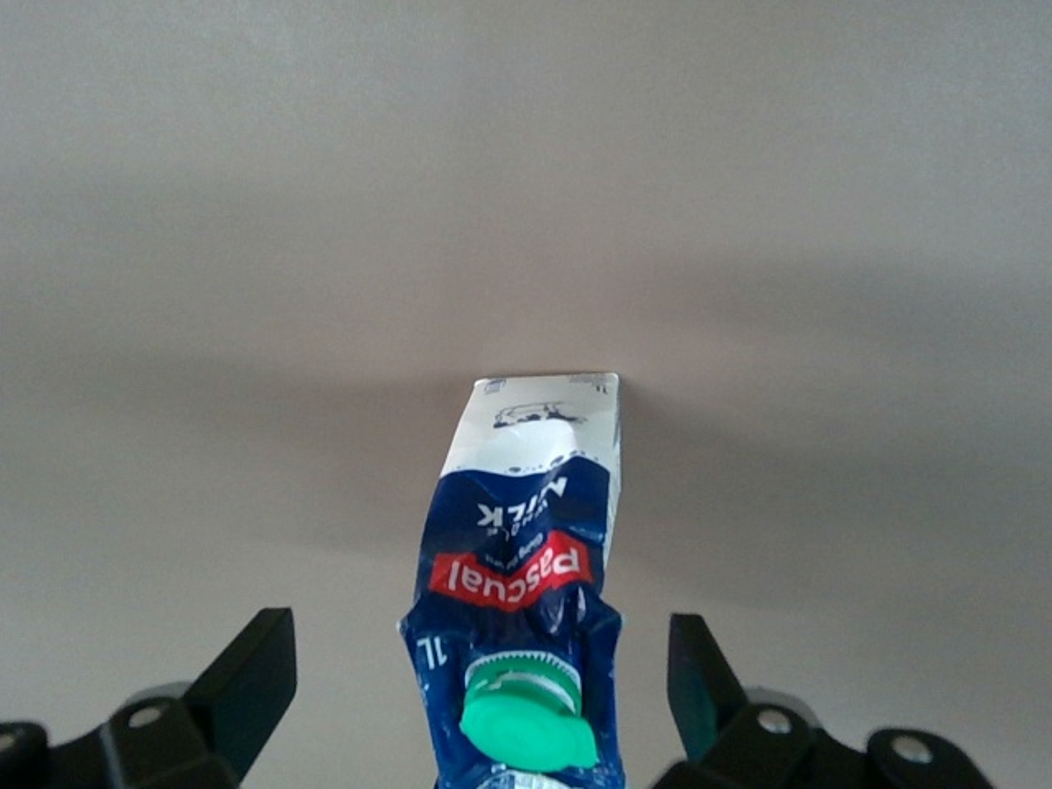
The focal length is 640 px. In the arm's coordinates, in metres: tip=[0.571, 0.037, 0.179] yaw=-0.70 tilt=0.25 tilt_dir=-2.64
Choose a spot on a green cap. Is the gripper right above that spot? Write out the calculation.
Green cap: pixel (523, 722)
Spot straight below the gripper: (487, 628)
Gap right in the image: about 0.010 m
Gap up in the image: about -0.015 m
Image right, in the arm's axes = (cos(yaw), sin(yaw)) = (cos(-0.70), sin(-0.70)) = (0.765, -0.644)
Image up, in the arm's axes = (-sin(yaw), cos(yaw)) = (0.644, 0.765)
Move = gap right * image right + gap up * image up = 0.010 * (0.765, -0.644) + (-0.015) * (0.644, 0.765) = (-0.002, -0.018) m
Goal = tip + move = (0.571, 0.037) + (-0.002, -0.018) = (0.569, 0.019) m
Length of the move = sqrt((-0.002)^2 + (-0.018)^2) = 0.018 m
Lined up (within 0.02 m)? 0.018 < 0.02, so yes
